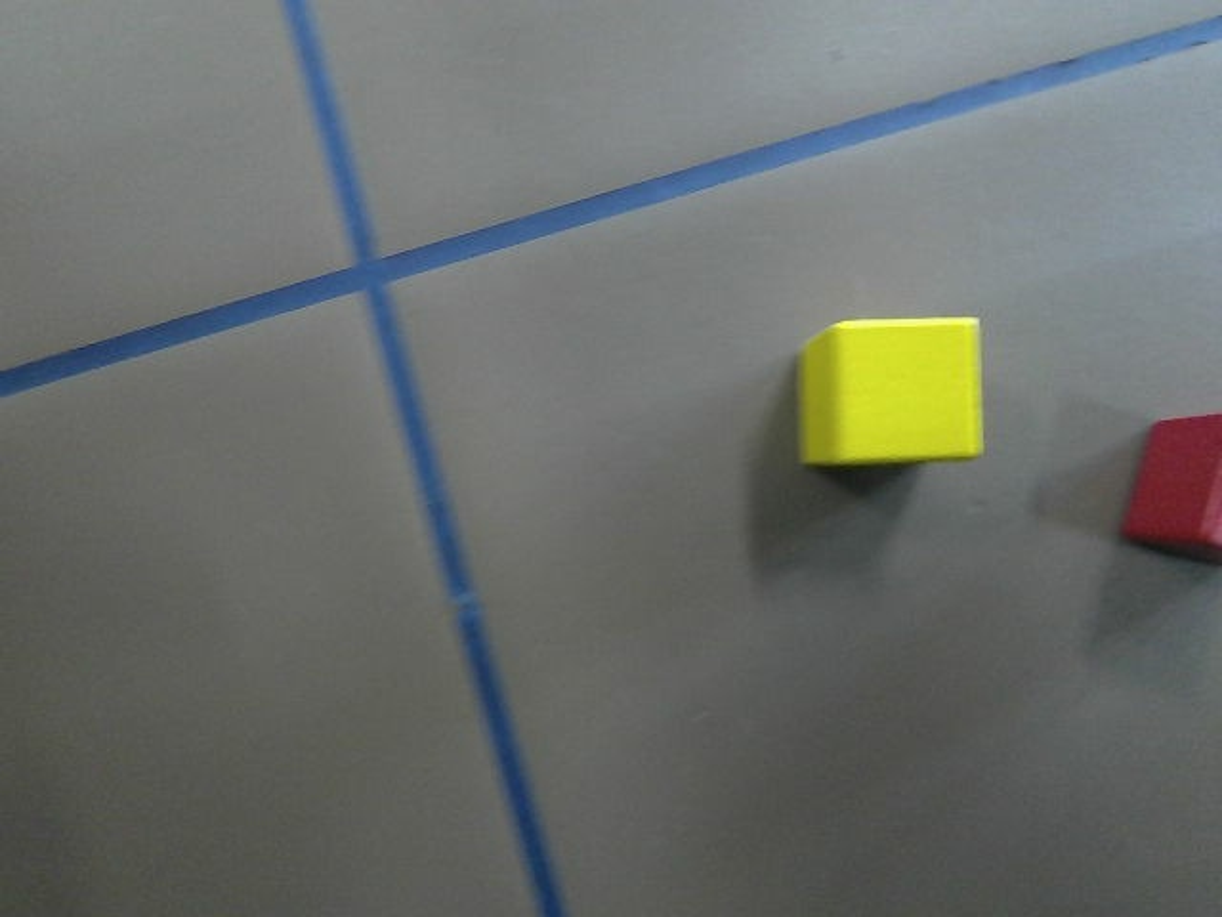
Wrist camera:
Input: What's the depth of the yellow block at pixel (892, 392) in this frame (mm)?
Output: 307 millimeters
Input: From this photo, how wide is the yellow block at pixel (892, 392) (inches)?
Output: 2.7 inches
